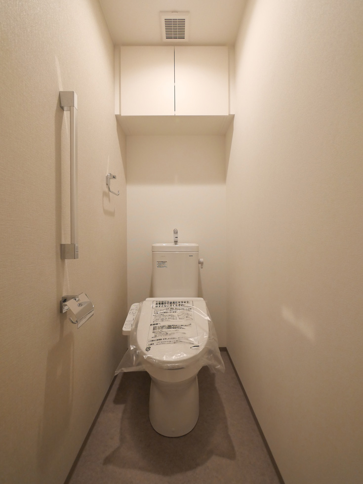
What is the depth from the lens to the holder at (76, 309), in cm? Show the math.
Edge pixels: (63, 296), (86, 322)
Physical size across the view ≈ 13.0 cm
Size in pixels = √((86 − 63)² + (322 − 296)²) = 35 px
Focal length ≈ 200 px
Distance from the camera = focal length × physical size ÷ size in pixels = 200 × 13.0 ÷ 35 = 74.3 cm
